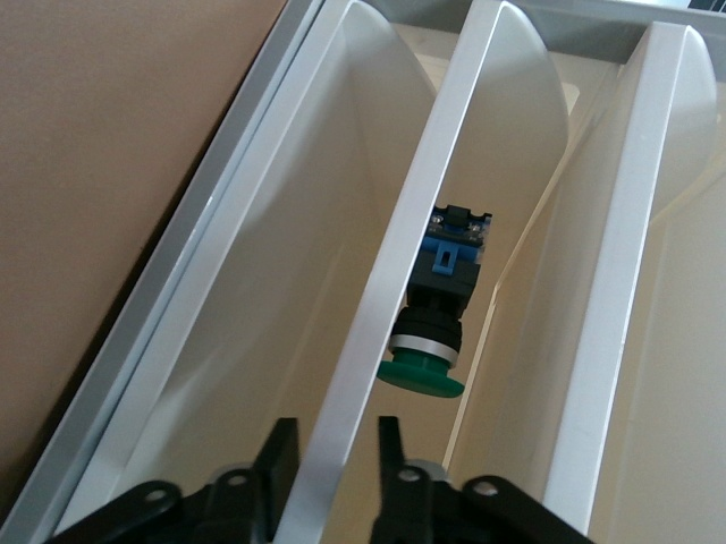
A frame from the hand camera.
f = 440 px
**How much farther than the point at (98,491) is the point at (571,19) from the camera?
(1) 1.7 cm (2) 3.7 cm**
2

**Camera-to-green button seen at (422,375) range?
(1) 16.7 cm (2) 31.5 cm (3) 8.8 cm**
1

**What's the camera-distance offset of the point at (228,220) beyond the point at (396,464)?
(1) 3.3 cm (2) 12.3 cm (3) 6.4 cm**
1

